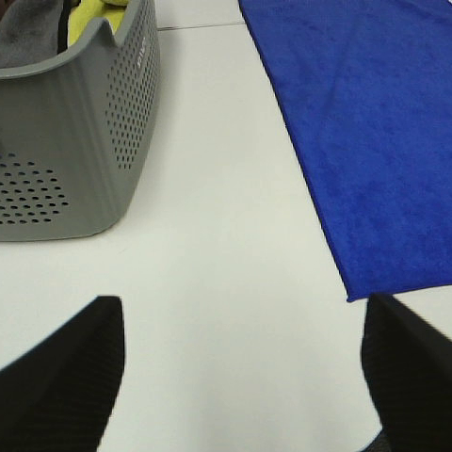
**On the wrist camera, does the arm need to shift up or down to be pointed dead at the yellow-green cloth at 78,18?**
Up

**how much do we shift the wrist sideways to center the fingers on the yellow-green cloth at 78,18
I need it in cm.**
Left by 15.6 centimetres

**Quick check: fingertips to the yellow-green cloth at 78,18, along the approach axis, how far, in cm?**
39.7 centimetres

